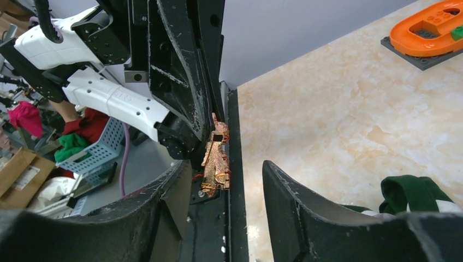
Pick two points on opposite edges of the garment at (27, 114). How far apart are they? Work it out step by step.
Physical size ≈ 25.7 cm
Edges: (22, 127), (33, 104)
Size in pixels = √((33 − 22)² + (127 − 104)²) = 25 px
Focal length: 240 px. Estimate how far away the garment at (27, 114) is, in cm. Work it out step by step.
Depth = focal length × physical size / size in pixels = 240 × 25.7 / 25 = 246.7 cm
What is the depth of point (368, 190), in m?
0.33
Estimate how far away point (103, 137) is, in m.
0.71
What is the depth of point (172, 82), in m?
0.18
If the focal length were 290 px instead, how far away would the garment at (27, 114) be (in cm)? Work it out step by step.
Depth = focal length × physical size / size in pixels = 290 × 25.7 / 25 = 298.1 cm
